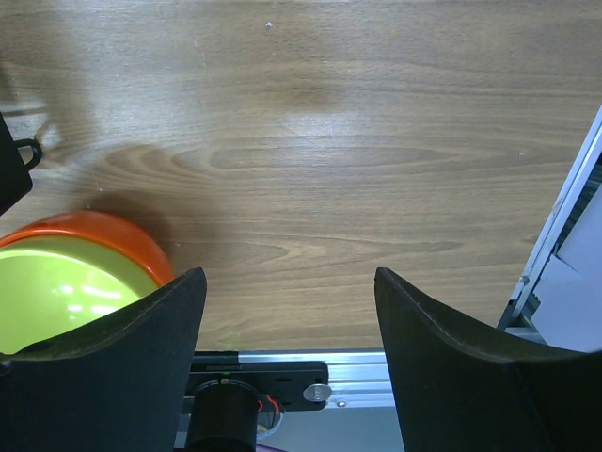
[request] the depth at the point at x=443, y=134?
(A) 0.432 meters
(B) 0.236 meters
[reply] B
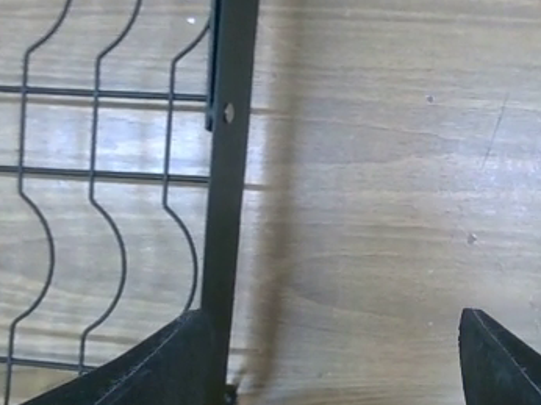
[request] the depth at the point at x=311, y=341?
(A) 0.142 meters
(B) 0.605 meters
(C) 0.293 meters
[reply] C
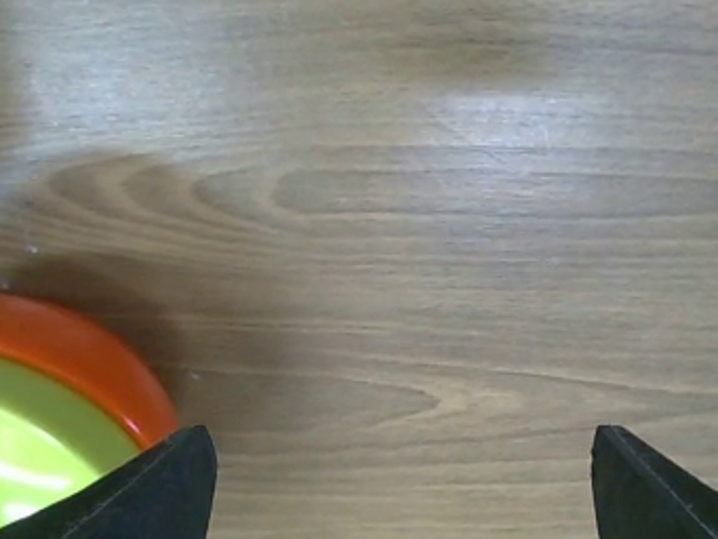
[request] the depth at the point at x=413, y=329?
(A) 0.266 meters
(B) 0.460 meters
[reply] A
